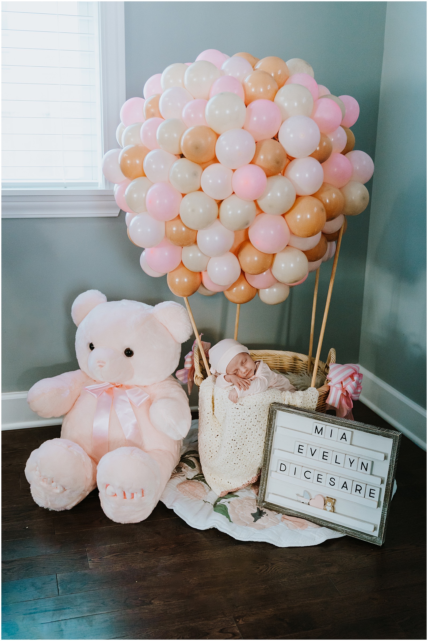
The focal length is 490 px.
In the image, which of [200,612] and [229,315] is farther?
[229,315]

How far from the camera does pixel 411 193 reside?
6.57 ft

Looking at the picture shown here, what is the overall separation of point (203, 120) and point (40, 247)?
972 millimetres

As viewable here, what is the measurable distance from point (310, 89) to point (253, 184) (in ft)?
1.18

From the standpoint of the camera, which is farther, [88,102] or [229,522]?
[88,102]

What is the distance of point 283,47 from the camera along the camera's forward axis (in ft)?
6.56

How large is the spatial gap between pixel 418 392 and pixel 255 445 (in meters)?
0.82

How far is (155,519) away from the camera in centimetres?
154

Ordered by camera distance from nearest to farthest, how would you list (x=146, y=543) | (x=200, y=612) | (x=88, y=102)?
1. (x=200, y=612)
2. (x=146, y=543)
3. (x=88, y=102)

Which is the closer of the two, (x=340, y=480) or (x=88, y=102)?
(x=340, y=480)

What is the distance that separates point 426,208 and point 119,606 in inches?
66.9

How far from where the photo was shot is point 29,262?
194 centimetres

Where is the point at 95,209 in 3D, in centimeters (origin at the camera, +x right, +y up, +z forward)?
(-46, 44, 193)

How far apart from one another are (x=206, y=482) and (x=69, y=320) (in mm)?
865

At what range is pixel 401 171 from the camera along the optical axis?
2.06 metres

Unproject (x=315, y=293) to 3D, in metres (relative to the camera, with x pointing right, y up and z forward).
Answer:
(0.37, 0.10, 1.79)

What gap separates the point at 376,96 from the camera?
7.14 ft

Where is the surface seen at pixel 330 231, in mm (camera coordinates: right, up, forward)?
(356, 272, 1508)

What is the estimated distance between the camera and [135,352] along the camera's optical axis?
167cm

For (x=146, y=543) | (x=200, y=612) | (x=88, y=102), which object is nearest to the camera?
(x=200, y=612)

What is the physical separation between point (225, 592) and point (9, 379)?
4.03 feet

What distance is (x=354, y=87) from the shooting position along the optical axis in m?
2.14

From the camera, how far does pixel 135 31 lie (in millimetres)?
1844
